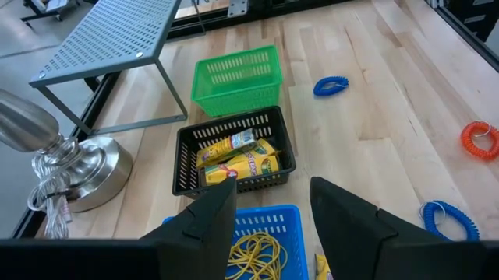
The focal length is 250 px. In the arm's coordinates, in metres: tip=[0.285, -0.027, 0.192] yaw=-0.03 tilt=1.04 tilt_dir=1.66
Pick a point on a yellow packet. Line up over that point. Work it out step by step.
Yellow packet: at (228, 148)
Spot straight below the gripper: (298, 268)
Gap right in the image ≈ -0.082 m
Gap up in the image ≈ 0.166 m
Image right, in the arm's axes = (cos(yaw), sin(yaw)) = (cos(-0.03), sin(-0.03)) = (1.000, -0.030)
Image up, in the arm's axes = (-sin(yaw), cos(yaw)) = (0.030, 1.000)
Move = gap right * image right + gap up * image up = -0.082 * (1.000, -0.030) + 0.166 * (0.030, 1.000) = (-0.077, 0.168) m
Target = tip + move = (0.285, -0.027) + (-0.077, 0.168) = (0.208, 0.141) m
Length of the move = sqrt((-0.077)^2 + 0.168^2) = 0.185 m
Lined up already (within 0.02 m)? 0.185 >= 0.02, so no
